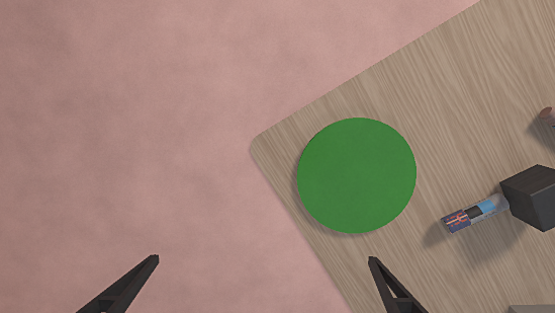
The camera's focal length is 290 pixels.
1. What's the depth to the coaster at (x=356, y=175)? Tell me briefly.
22.9 cm from the camera.
2. please estimate depth for the block at (x=543, y=196)
Tell me briefly.
About 19.6 cm from the camera.
3. How far back from the lens is the battery at (x=474, y=212)? Answer in a sentence.
It's 22.1 cm away.
